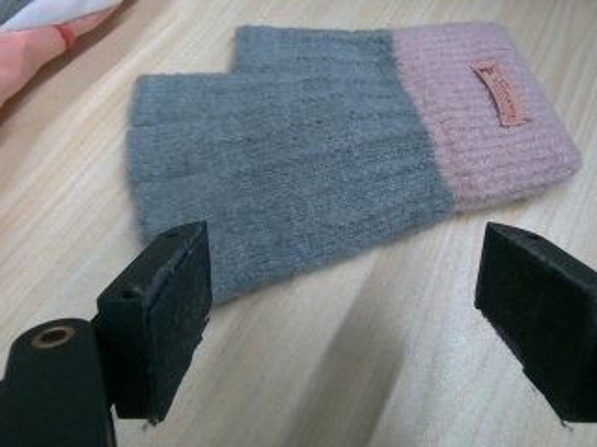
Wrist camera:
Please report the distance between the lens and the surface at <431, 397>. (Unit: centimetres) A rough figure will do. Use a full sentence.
Seen from the camera, the surface at <431, 397> lies at a depth of 12 centimetres.
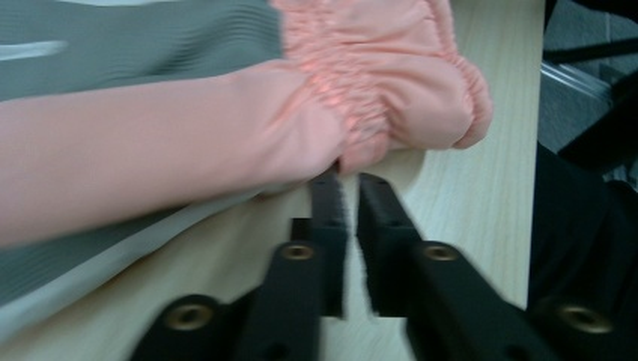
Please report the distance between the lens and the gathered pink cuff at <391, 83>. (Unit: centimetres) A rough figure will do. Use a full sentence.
Seen from the camera, the gathered pink cuff at <391, 83> lies at a depth of 12 centimetres.
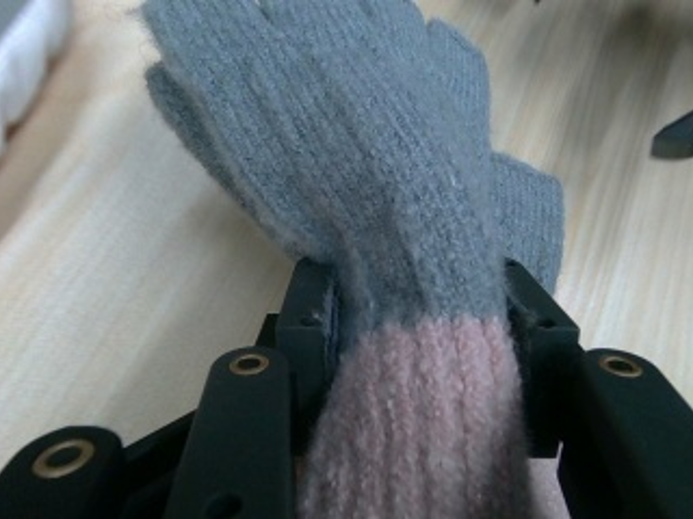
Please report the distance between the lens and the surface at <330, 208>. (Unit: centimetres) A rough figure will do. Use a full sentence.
Seen from the camera, the surface at <330, 208> lies at a depth of 9 centimetres.
